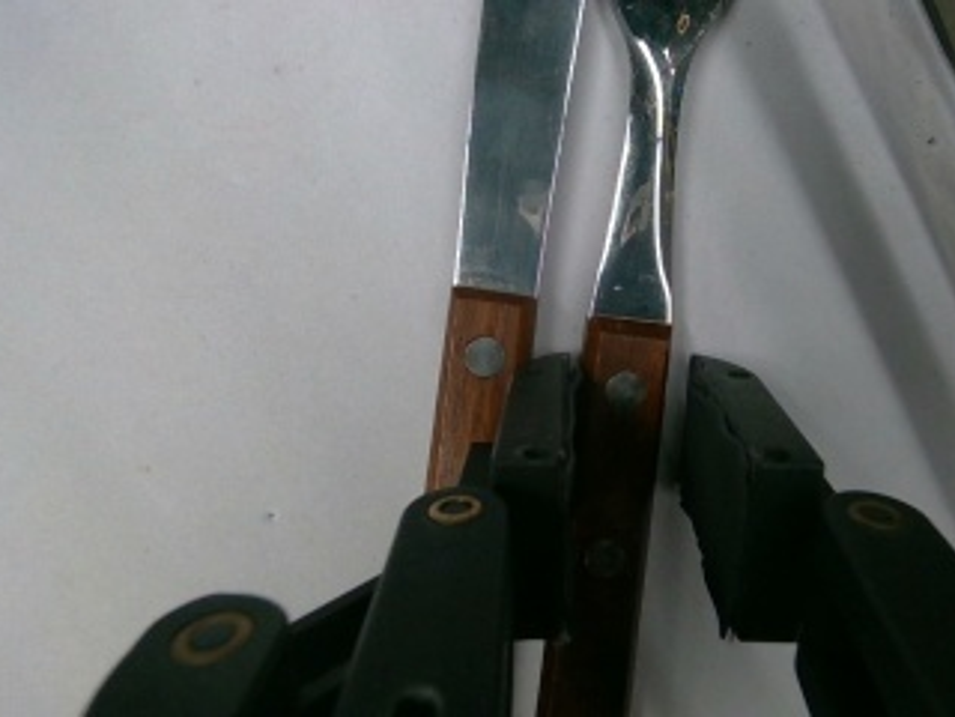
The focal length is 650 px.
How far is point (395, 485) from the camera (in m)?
0.107
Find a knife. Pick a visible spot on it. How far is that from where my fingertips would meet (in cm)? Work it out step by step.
Where the fingertips would meet: pixel (614, 396), depth ≈ 11.2 cm
Knife: pixel (478, 327), depth ≈ 9.6 cm
Ahead = object depth − fingertip depth = 9.6 − 11.2 = -1.6 cm
Right of the fingertips ≈ -2.1 cm
Down from the fingertips ≈ -1.1 cm
Total distance = √(ahead² + right² + down²) = √((-1.6)² + (-2.1)² + (-1.1)²) = 2.9 cm
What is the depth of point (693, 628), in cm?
11.1
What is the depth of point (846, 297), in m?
0.105
